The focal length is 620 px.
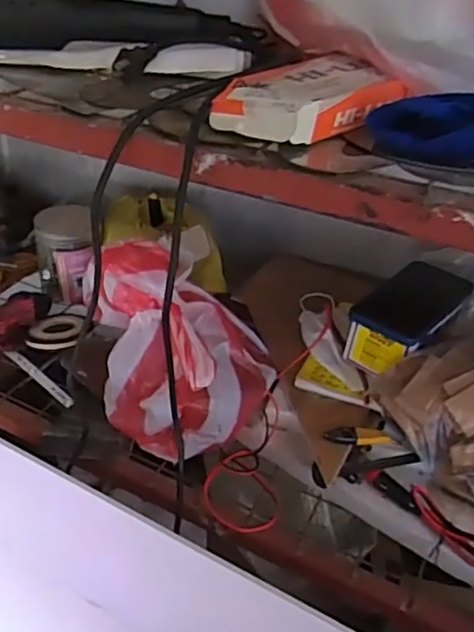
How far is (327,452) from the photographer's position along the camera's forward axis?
65.4 centimetres

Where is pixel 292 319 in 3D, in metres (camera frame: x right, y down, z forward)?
(0.072, 0.005, 0.857)

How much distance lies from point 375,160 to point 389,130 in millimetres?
20

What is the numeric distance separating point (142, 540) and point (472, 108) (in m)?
0.416

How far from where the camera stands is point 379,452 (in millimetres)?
682

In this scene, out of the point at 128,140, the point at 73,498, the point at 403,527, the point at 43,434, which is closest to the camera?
the point at 128,140

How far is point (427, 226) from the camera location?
0.399 m

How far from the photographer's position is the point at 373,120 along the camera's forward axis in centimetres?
44.2

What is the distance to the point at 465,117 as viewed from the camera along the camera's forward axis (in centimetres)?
41.0

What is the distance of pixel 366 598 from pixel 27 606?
0.377 m

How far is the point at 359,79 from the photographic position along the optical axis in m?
0.486

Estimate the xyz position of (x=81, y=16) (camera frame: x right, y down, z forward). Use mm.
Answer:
(-153, -292, 608)

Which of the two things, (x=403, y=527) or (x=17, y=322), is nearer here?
(x=403, y=527)

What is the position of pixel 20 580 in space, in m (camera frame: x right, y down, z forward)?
(-0.241, 0.295, 0.658)

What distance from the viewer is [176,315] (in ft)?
2.285

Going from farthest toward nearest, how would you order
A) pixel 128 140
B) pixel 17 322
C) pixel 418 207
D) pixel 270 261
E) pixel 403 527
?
pixel 270 261
pixel 17 322
pixel 403 527
pixel 128 140
pixel 418 207

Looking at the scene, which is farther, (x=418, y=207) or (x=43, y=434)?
(x=43, y=434)

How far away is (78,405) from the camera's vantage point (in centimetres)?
79.3

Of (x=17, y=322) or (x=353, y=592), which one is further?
(x=17, y=322)

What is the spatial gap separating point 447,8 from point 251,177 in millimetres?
192

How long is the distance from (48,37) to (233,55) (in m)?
0.187

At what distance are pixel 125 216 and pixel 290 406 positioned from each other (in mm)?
383

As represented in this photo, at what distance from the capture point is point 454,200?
0.395 m
